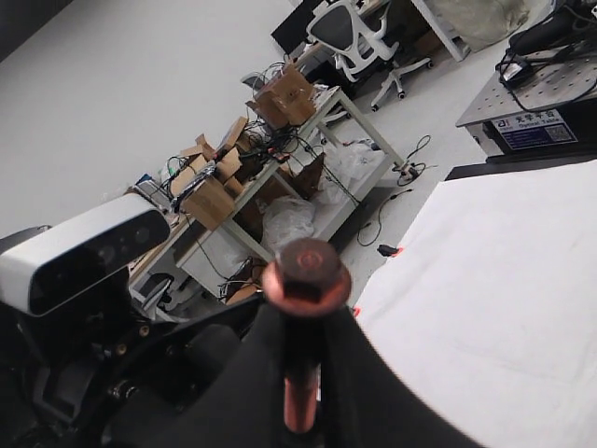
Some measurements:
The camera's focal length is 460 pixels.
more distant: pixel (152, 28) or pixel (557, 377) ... Pixel (152, 28).
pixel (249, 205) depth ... 2.77m.
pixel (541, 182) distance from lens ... 0.64m.
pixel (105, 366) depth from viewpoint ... 0.19m.
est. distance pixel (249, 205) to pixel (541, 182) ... 2.22m.
